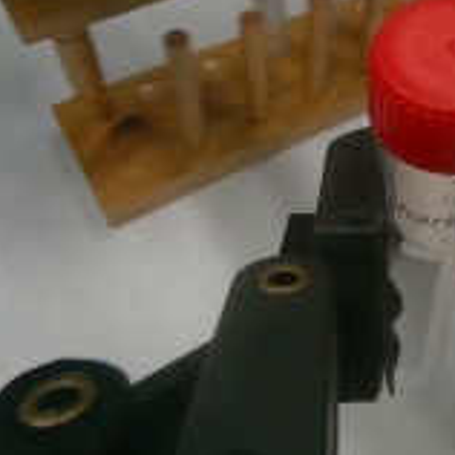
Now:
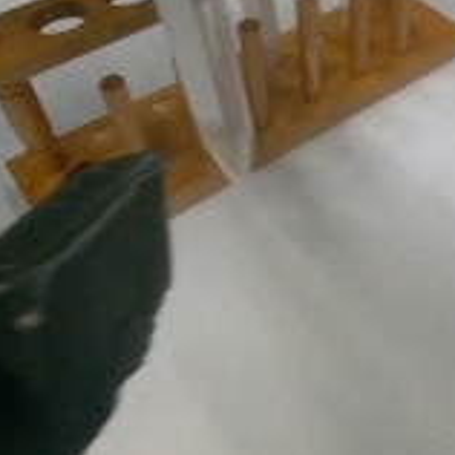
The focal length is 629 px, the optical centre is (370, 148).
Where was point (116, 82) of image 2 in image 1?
[181, 37]
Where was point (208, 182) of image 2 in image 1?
[256, 148]
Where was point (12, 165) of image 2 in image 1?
[59, 110]
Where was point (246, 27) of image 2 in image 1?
out of view
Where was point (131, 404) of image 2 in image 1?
hidden
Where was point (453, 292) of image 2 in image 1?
out of view
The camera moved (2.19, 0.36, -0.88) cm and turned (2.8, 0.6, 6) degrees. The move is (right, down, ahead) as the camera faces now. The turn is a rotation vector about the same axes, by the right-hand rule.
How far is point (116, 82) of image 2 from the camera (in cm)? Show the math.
Same point in image 1: (181, 37)
Lens distortion: small
With the camera's turn undone = (181, 37) rotated by (-2.8, -0.6, -6) degrees = (166, 89)
Shift in x = 166 - 116 = 50 px
Pixels from centre = 166 - 370 = -204 px
Depth = (focal length * move right - pixels from centre * move ahead) / shift = (629 * 2.19 - (-204) * (-0.88)) / 50 = (1377.51 - 179.52) / 50 = 1197.99 / 50 = 24.0 cm
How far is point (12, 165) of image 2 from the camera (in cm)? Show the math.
Same point in image 1: (59, 110)
Lens distortion: small
With the camera's turn undone = (59, 110) rotated by (-2.8, -0.6, -6) degrees = (50, 174)
Shift in x = 50 - 12 = 38 px
Pixels from centre = 50 - 370 = -320 px
Depth = (focal length * move right - pixels from centre * move ahead) / shift = (629 * 2.19 - (-320) * (-0.88)) / 38 = (1377.51 - 281.6) / 38 = 1095.91 / 38 = 28.8 cm
